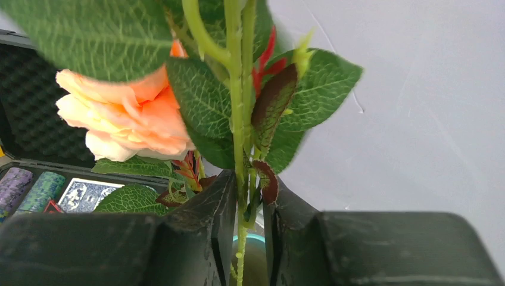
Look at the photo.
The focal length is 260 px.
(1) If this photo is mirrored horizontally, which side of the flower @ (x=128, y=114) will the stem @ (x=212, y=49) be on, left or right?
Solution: left
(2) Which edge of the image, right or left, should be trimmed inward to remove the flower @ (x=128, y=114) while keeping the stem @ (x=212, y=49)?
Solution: left
